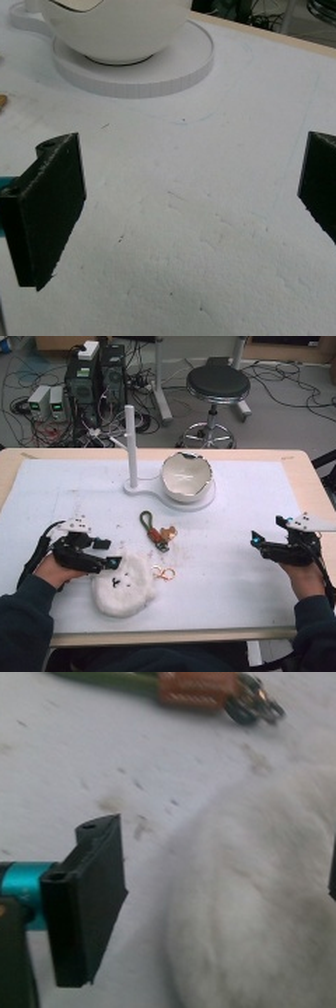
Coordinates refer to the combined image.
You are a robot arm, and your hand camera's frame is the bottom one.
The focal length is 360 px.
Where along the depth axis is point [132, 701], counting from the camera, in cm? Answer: about 17.7 centimeters
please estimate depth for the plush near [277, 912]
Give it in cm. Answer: about 12.7 centimeters
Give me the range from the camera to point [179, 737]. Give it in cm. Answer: about 17.0 centimeters
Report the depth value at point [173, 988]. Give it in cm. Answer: about 10.9 centimeters
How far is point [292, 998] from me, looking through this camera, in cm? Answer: about 11.1 centimeters
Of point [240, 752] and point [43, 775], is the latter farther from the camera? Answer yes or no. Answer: no
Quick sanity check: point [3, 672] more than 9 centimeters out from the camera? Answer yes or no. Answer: yes
